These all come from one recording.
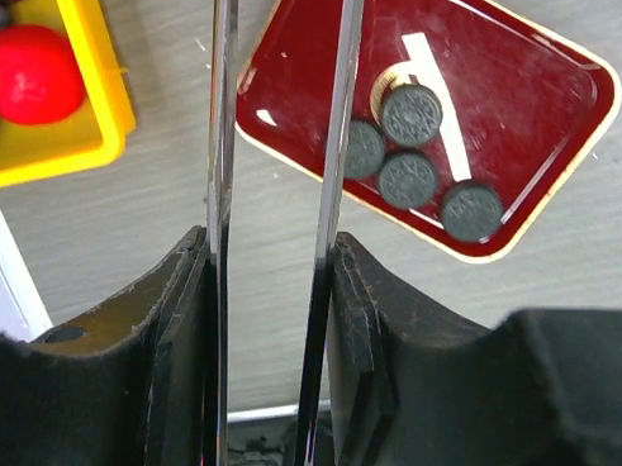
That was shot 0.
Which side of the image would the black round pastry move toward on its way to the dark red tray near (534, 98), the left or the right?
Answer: right
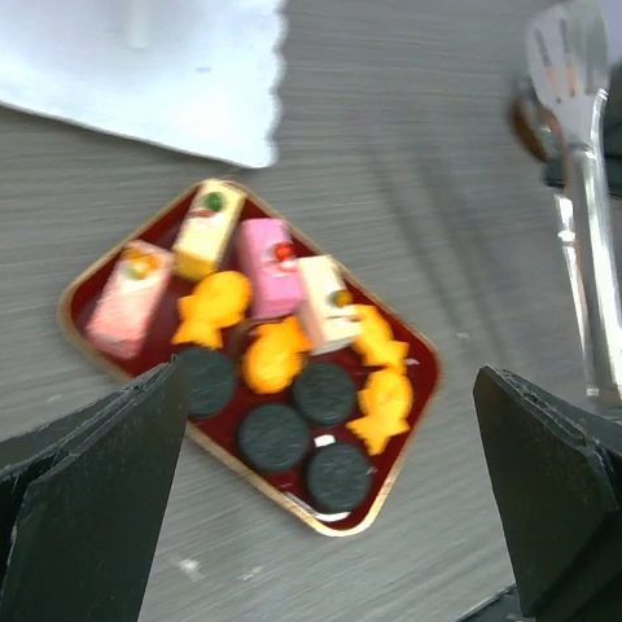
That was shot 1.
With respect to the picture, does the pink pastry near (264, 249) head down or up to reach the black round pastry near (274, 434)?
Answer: down
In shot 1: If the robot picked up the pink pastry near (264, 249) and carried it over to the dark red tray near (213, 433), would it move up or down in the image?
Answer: down
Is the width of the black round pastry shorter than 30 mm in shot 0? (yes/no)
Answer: no
